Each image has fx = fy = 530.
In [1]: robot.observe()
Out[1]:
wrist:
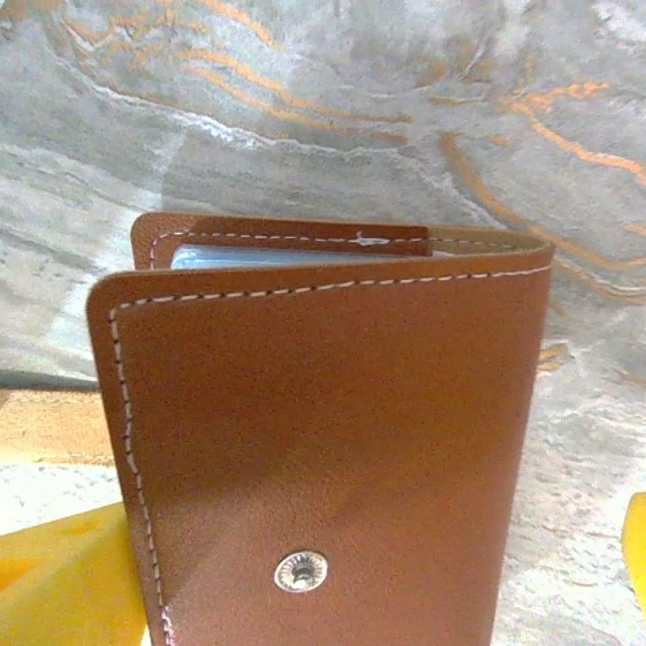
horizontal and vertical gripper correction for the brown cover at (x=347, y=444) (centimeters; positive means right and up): -1, 2
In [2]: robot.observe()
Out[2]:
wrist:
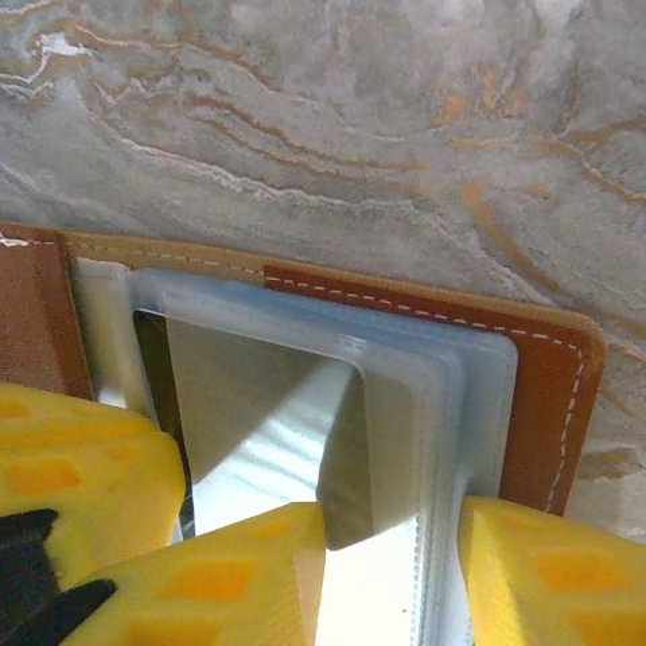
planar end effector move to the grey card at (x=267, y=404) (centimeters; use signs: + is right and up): -2, 2
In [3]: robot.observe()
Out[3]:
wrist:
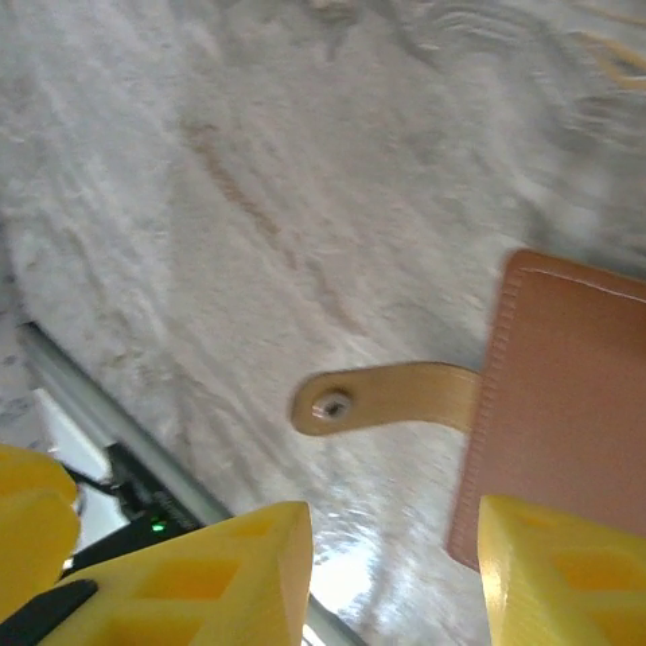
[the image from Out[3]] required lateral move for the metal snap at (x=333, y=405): left
